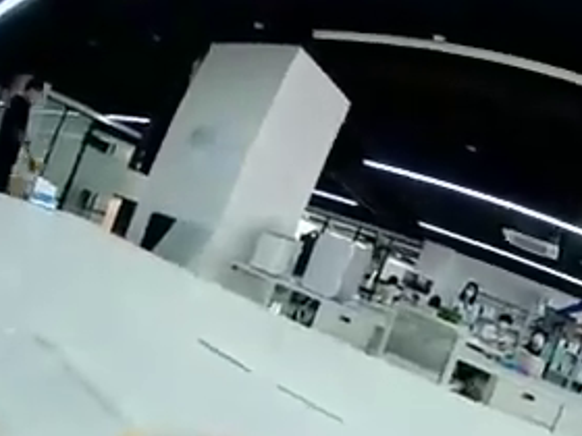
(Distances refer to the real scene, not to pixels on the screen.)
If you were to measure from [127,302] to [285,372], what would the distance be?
341 millimetres

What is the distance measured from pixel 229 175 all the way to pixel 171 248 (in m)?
1.299

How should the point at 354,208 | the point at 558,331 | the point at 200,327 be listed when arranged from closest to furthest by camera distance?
1. the point at 200,327
2. the point at 558,331
3. the point at 354,208

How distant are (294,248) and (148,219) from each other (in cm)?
120.8

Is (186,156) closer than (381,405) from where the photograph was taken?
No

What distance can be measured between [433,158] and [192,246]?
11.367 ft

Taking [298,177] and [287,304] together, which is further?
[298,177]

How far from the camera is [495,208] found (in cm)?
478.6

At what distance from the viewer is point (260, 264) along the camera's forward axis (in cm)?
319.3

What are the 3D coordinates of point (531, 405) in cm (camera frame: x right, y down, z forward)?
(128.2, 97.7, 193.8)

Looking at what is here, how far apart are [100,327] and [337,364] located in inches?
20.90

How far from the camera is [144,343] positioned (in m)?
0.591

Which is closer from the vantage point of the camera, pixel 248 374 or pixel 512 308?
pixel 248 374

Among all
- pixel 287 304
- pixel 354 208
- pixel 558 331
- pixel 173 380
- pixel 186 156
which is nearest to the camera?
pixel 173 380

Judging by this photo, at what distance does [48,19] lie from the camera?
15.165 ft

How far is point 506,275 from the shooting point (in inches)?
185.65

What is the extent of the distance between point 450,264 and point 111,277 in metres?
4.670

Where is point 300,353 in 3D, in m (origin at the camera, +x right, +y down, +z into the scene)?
(0.017, 0.286, 0.898)

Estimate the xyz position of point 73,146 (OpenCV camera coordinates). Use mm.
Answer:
(-3300, -1228, 6064)

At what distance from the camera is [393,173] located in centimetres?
532.6

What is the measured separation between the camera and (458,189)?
4.945 m

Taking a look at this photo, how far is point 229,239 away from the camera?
3.426 metres

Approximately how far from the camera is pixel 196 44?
4.421m
